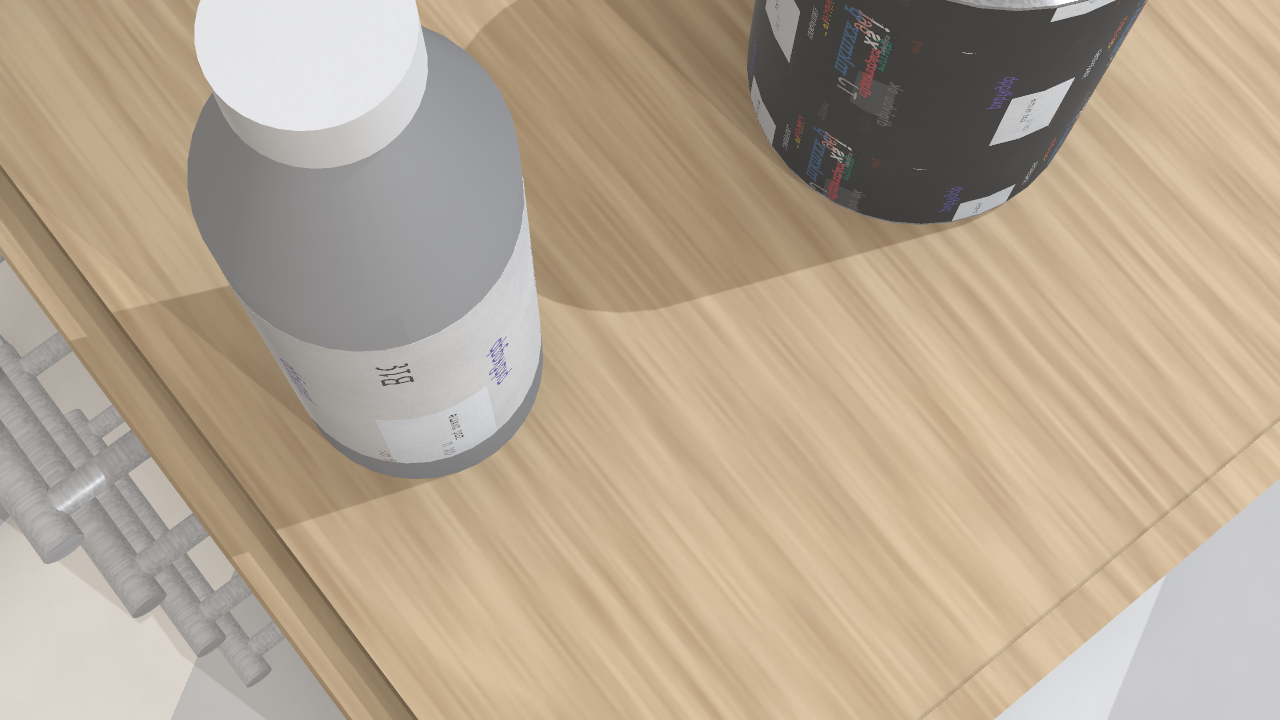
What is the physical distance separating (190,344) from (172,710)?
0.357m

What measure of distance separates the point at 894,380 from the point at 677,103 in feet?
0.260

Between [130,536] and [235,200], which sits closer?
[235,200]

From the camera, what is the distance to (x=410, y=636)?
38.4cm

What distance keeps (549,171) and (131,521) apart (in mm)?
256

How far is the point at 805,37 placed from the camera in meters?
0.355

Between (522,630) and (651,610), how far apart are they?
1.06 inches

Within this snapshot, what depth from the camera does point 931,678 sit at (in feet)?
1.258

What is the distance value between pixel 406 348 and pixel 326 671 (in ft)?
0.374

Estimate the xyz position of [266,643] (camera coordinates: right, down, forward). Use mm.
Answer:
(-135, 103, 678)

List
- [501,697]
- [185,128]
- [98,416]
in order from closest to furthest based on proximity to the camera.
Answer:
[501,697], [185,128], [98,416]

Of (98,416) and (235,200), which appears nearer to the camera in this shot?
(235,200)

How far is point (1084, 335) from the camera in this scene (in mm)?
405

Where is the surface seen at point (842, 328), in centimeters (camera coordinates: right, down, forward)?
(4.4, -0.7, 40.4)

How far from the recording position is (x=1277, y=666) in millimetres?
731

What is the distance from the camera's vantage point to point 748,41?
423 millimetres

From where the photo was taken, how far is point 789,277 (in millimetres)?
407

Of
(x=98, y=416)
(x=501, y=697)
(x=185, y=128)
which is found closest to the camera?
(x=501, y=697)

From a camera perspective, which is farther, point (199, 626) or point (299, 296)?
point (199, 626)

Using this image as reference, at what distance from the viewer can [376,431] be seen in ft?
1.165

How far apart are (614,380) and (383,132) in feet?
0.499

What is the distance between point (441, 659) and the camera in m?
0.383

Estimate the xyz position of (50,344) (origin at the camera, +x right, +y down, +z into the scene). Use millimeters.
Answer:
(-196, -5, 620)
